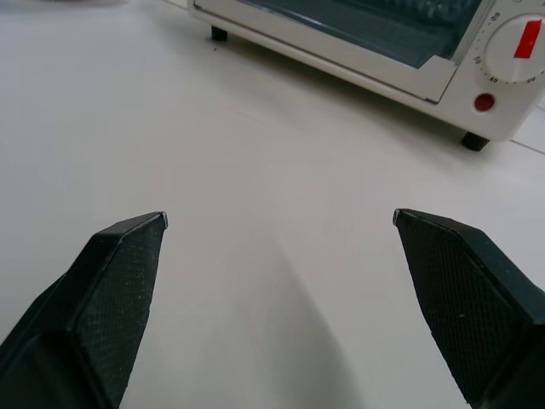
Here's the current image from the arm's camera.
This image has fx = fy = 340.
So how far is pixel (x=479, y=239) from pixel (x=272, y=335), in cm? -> 8.0
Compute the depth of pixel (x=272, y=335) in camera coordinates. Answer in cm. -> 12.5
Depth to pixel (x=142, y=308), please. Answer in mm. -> 82
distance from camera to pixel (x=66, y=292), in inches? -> 2.4
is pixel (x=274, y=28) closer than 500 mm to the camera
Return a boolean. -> true
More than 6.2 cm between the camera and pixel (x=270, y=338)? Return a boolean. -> true
